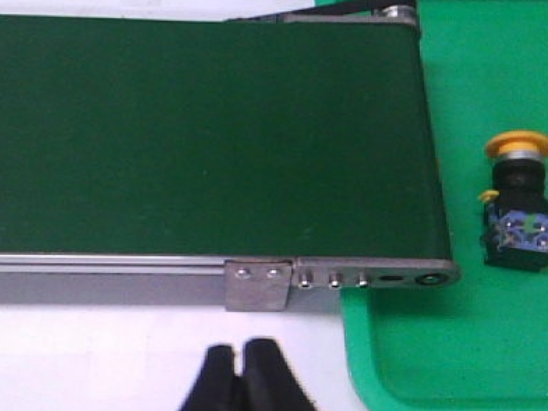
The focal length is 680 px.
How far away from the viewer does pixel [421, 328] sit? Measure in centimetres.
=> About 38.5cm from the camera.
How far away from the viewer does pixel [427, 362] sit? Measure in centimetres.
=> About 37.5cm from the camera.
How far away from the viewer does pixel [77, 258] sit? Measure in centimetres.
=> About 32.5cm from the camera.
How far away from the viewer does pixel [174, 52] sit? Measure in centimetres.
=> About 38.5cm from the camera.
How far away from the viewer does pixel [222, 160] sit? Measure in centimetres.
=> About 35.4cm from the camera.
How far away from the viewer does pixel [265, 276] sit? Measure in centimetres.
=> About 33.4cm from the camera.
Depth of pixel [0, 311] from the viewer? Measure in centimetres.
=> Depth: 37.5cm.
